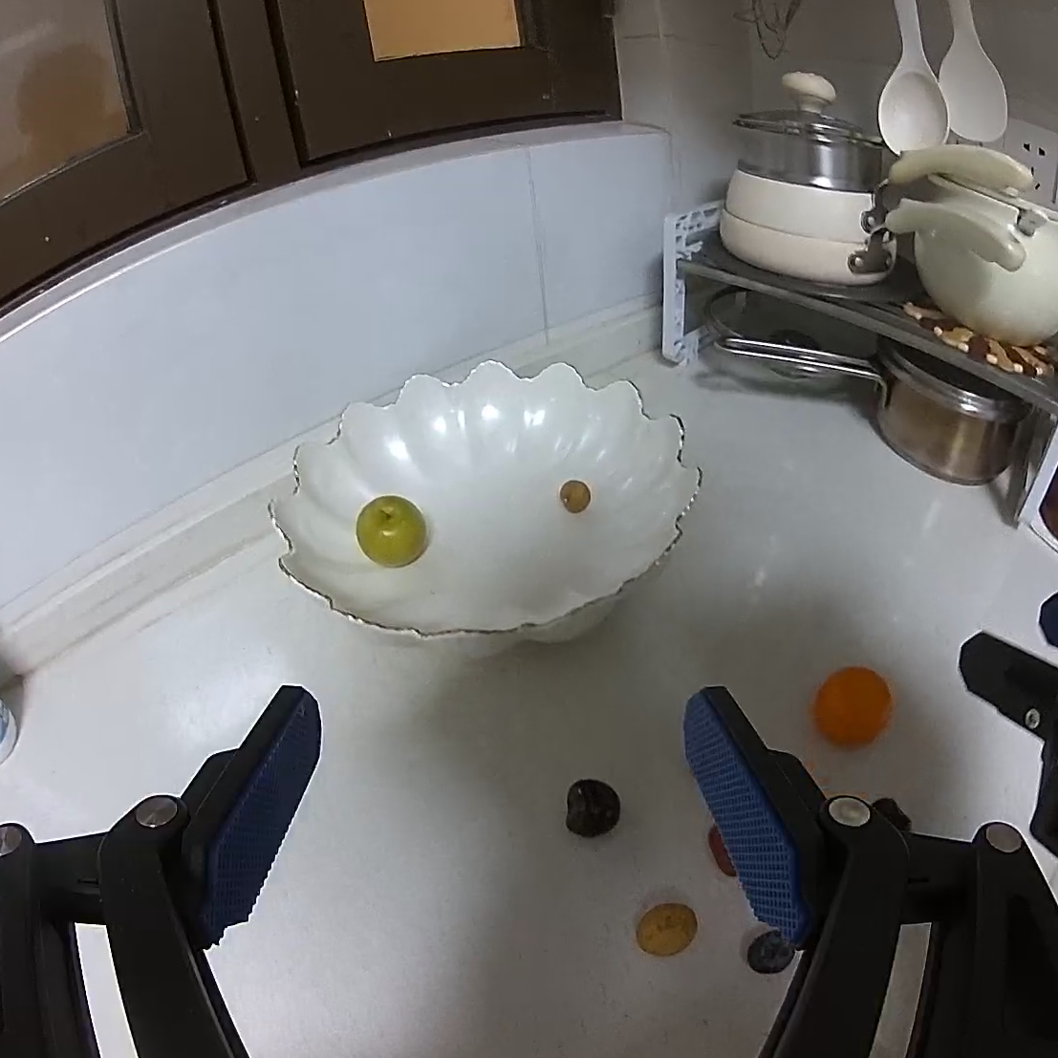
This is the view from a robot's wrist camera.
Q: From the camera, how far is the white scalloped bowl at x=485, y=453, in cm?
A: 48.7 cm
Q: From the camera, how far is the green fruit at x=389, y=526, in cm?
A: 38.5 cm
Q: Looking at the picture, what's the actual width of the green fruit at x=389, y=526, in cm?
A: 4.8 cm
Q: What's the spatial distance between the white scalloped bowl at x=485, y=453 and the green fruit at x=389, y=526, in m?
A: 0.134 m
